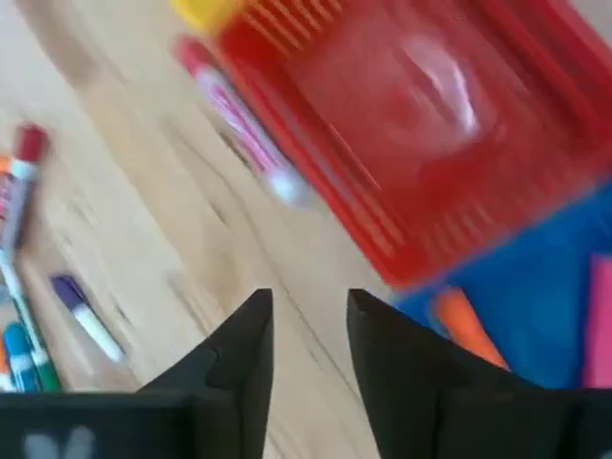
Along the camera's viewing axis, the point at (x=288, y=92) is 22.1 cm out.
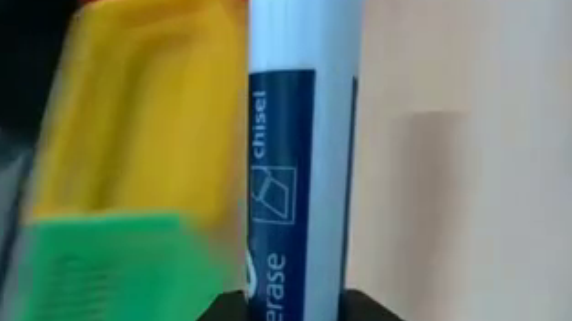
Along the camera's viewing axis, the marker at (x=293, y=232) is 8.4 cm out.
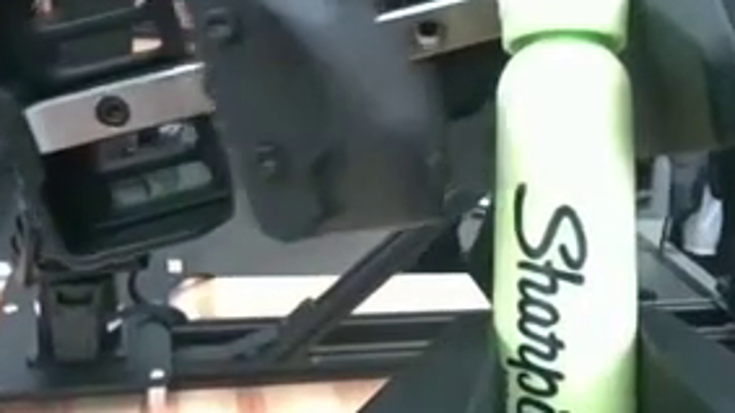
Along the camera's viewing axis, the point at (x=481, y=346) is 9.3 cm out.
